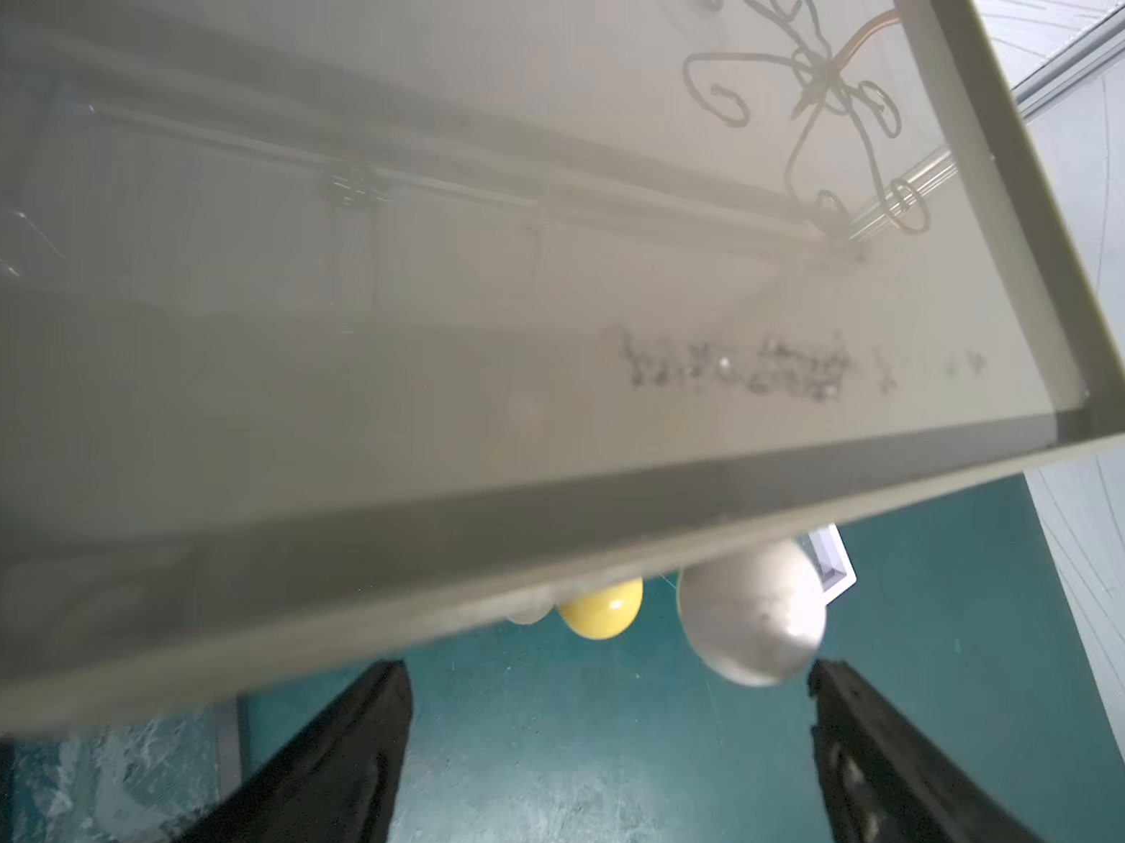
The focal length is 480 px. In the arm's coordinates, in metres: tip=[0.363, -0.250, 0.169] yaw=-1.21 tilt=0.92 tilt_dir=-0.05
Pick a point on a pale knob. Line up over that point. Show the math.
Pale knob: at (749, 619)
Spot straight below the gripper: (460, 646)
Gap right in the image ≈ 0.018 m
Gap up in the image ≈ 0.014 m
Image right, in the arm's axes = (cos(yaw), sin(yaw)) = (cos(-1.21), sin(-1.21)) = (0.353, -0.936)
Image up, in the arm's axes = (-sin(yaw), cos(yaw)) = (0.936, 0.353)
Move = gap right * image right + gap up * image up = 0.018 * (0.353, -0.936) + 0.014 * (0.936, 0.353) = (0.019, -0.012) m
Target = tip + move = (0.363, -0.250) + (0.019, -0.012) = (0.382, -0.262) m
Distance to move = sqrt(0.019^2 + (-0.012)^2) = 0.022 m
Lined up before the move (within 0.02 m)? 0.022 >= 0.02, so no
